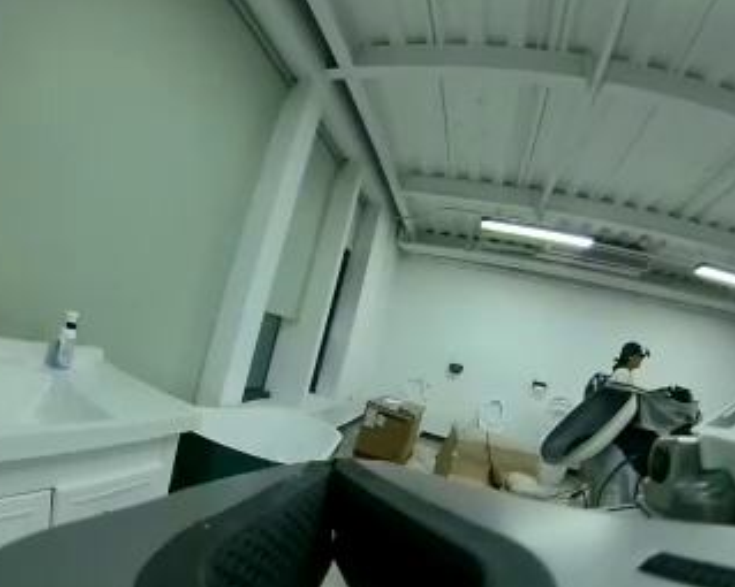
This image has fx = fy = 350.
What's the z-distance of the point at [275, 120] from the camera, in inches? Around 70.6 inches.
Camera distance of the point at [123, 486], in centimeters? 55.8 centimeters.
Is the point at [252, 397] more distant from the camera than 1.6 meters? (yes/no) yes
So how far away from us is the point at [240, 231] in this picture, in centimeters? Maybe 170.4 centimeters.
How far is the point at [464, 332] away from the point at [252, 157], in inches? It comes to 132.5 inches.
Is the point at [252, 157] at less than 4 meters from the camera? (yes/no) yes
